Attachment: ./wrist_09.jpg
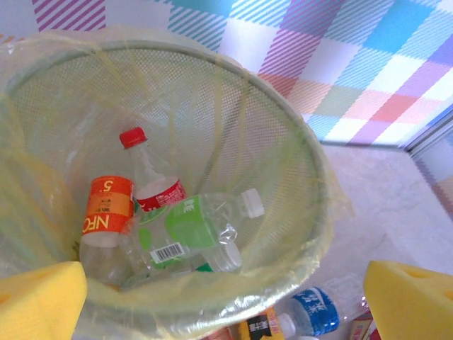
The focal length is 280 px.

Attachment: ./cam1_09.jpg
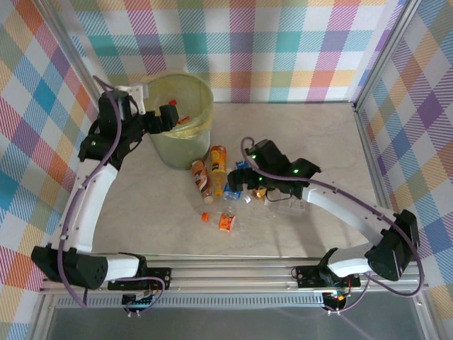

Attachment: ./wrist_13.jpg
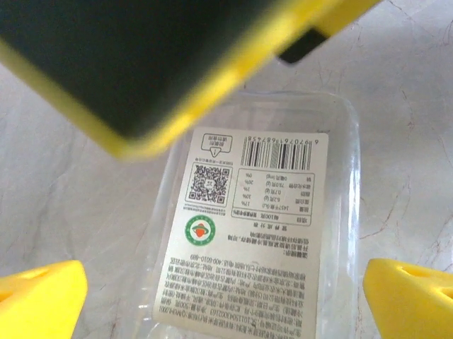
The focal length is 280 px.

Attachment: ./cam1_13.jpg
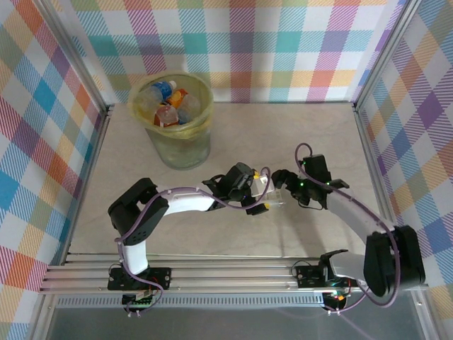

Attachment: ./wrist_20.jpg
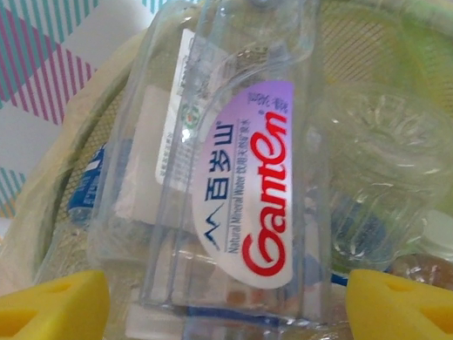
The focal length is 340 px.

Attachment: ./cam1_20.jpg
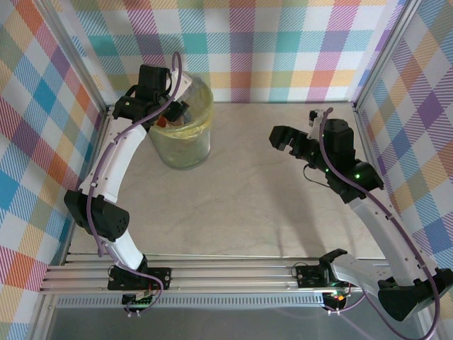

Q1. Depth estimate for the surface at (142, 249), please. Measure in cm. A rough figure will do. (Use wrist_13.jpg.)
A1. 17

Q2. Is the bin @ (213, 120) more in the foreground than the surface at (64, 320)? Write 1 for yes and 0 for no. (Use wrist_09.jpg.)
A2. 0

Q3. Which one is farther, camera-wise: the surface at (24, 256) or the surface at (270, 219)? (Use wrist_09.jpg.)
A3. surface at (270, 219)

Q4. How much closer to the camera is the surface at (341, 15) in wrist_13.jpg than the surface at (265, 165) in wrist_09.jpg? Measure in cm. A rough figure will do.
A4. 21

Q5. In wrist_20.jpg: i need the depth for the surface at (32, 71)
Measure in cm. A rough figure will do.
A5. 34

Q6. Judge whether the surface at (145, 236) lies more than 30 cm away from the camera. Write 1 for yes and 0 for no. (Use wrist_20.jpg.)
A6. 0

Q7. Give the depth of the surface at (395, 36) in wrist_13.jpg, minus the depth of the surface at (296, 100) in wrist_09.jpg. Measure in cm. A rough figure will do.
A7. -41

